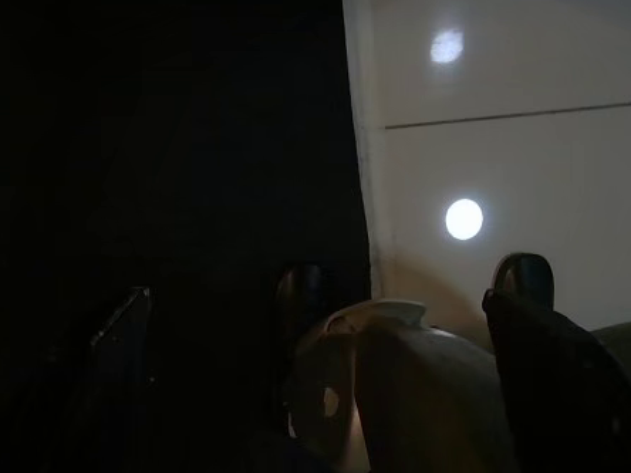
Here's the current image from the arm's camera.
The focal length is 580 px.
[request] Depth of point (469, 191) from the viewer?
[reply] 0.669 m
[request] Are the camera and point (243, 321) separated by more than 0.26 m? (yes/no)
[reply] Yes
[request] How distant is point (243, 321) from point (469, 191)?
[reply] 0.294 m
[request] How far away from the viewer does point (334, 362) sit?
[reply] 0.322 m
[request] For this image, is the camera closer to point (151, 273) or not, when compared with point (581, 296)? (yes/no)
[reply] Yes
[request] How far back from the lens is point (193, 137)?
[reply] 0.595 m
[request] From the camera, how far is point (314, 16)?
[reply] 0.619 m
